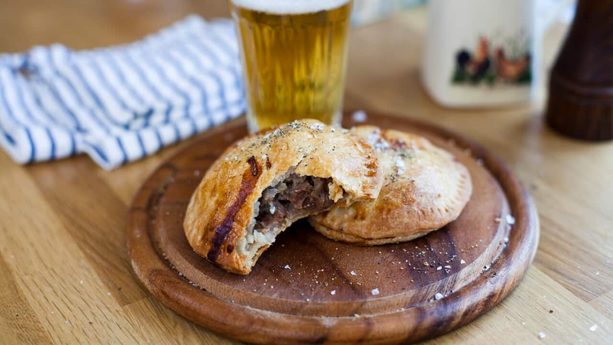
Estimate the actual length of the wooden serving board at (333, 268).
0.255 metres
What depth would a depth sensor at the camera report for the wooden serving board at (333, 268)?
0.569 metres
